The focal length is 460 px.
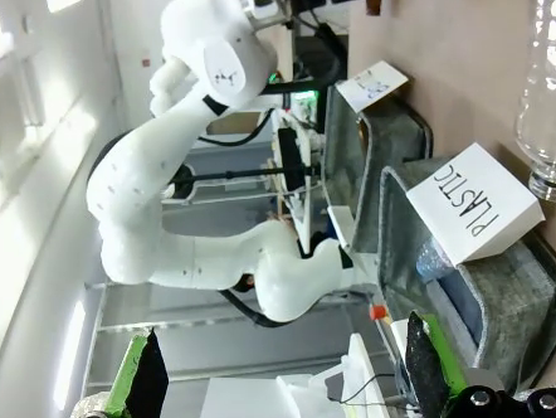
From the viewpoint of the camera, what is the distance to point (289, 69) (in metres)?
1.943

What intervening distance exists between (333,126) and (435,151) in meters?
0.312

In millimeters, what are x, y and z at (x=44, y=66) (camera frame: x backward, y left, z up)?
(-3388, 1949, 1221)

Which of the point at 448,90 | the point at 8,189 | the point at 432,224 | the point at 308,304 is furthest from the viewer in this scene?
the point at 8,189

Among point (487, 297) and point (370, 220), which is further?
point (370, 220)

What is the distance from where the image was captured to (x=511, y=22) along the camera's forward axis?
1.312 feet

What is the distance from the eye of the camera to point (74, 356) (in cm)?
314.6

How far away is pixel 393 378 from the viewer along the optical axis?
1.171m

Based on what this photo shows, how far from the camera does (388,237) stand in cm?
62.4

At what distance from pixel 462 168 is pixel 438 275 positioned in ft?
0.601

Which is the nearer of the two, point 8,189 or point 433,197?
point 433,197

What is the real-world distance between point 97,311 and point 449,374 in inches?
162.81

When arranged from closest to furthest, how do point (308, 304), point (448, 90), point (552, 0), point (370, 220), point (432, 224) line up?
point (552, 0), point (432, 224), point (448, 90), point (370, 220), point (308, 304)

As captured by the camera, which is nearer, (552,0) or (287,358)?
(552,0)

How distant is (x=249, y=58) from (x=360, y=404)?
1.001 meters

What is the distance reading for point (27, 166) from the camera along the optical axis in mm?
2929

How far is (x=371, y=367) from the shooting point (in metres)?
1.204

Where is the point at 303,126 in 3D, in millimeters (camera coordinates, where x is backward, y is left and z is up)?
(-2049, -117, 372)

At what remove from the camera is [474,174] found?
43.7cm

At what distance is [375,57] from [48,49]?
11.821 ft

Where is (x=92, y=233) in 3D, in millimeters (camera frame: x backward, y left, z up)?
(-4121, 1765, -224)

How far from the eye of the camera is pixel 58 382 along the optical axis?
2.861 m

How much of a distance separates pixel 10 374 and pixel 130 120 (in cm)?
441.4
